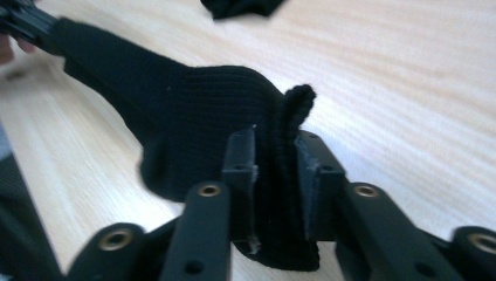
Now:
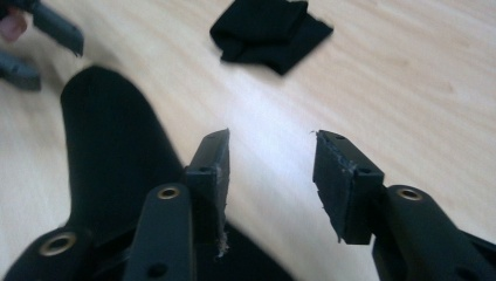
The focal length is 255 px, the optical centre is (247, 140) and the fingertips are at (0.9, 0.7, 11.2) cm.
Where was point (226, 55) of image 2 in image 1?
[216, 14]
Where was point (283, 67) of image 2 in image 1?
[267, 8]
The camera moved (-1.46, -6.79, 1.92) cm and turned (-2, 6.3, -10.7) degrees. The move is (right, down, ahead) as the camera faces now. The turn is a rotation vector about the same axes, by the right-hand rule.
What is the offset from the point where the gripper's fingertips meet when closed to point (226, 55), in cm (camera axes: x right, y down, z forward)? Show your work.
Same point in image 1: (216, 14)
Lens distortion: small
Without the rotation = (216, 14) rotated by (2, -6.3, 10.7) degrees = (212, -6)
Shift in y = -6 - 55 = -61 px
Pixels from centre = -6 - 140 = -146 px
Depth = (focal length × move down - pixels from centre × move ahead) / shift = (255 × (-6.79) - (-146) × 1.92) / (-61) = (-1731.45 - (-280.32)) / (-61) = -1451.13 / (-61) = 23.8 cm
Right of the camera = (x - centre x) × depth / focal length = (226 - 247) × 23.8 / 255 = -2.0 cm
Down from the camera = (y - centre y) × depth / focal length = (55 - 140) × 23.8 / 255 = -7.9 cm
Offset = (right, down, depth) - fingertips = (-2.0, -7.9, 23.8) - (0.9, 0.7, 11.2) = (-2.9, -8.6, 12.6) cm
Between the fingers? no
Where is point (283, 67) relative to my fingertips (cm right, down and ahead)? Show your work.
Same point in image 1: (267, 8)
Lens distortion: small
Without the rotation = (267, 8) rotated by (2, -6.3, 10.7) degrees = (264, 1)
Shift in y = 1 - 67 = -66 px
Pixels from centre = 1 - 140 = -139 px
Depth = (focal length × move down - pixels from centre × move ahead) / shift = (255 × (-6.79) - (-139) × 1.92) / (-66) = (-1731.45 - (-266.88)) / (-66) = -1464.57 / (-66) = 22.2 cm
Right of the camera = (x - centre x) × depth / focal length = (283 - 247) × 22.2 / 255 = 3.1 cm
Down from the camera = (y - centre y) × depth / focal length = (67 - 140) × 22.2 / 255 = -6.4 cm
Offset = (right, down, depth) - fingertips = (3.1, -6.4, 22.2) - (0.9, 0.7, 11.2) = (2.2, -7.1, 11.0) cm
Between the fingers? no
